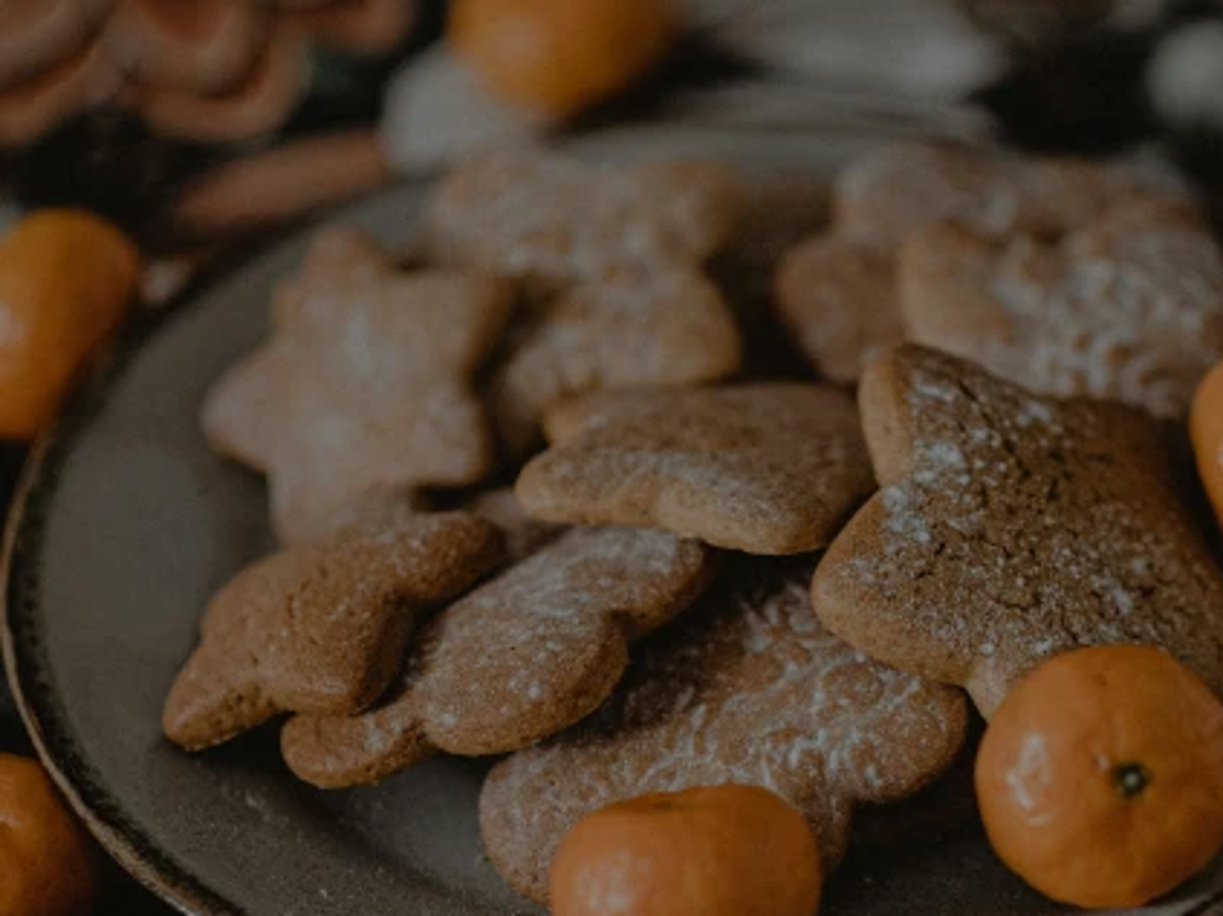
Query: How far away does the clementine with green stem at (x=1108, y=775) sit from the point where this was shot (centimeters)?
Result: 47.4 centimeters
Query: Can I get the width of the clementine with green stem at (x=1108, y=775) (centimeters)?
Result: 4.0 centimeters
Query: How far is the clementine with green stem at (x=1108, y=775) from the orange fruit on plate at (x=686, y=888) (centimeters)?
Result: 6.5 centimeters
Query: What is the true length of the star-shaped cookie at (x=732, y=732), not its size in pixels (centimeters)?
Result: 7.6 centimeters
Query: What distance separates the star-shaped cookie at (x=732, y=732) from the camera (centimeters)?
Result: 50.5 centimeters
